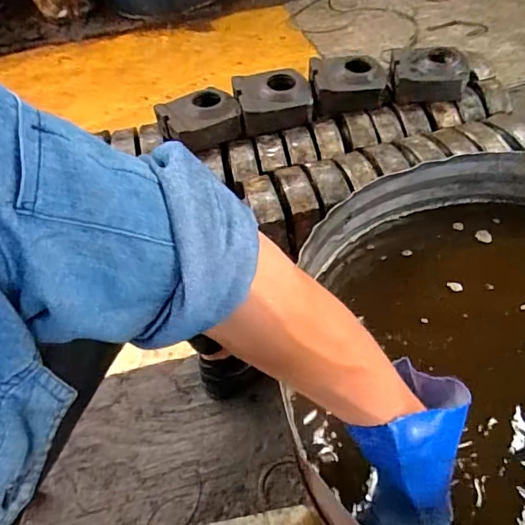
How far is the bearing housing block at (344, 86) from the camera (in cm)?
125.5
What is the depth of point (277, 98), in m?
1.17
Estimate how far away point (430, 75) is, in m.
1.20
